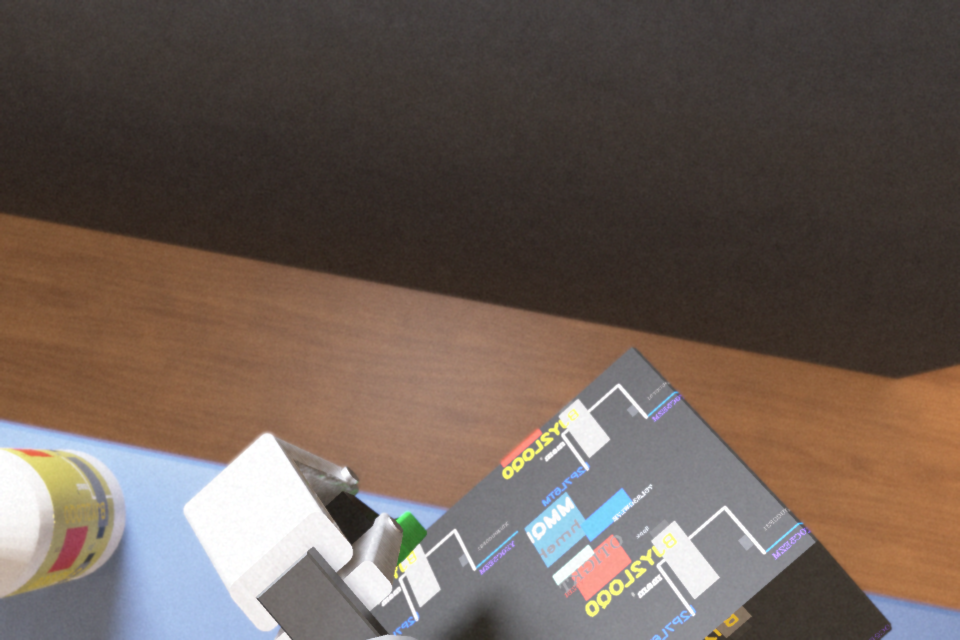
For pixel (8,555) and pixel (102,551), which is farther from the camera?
pixel (102,551)
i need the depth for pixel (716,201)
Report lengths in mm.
696mm
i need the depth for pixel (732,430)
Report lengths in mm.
1357mm
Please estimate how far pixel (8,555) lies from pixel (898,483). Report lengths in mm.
1103mm
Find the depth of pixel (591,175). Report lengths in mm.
692mm
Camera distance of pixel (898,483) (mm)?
1341mm
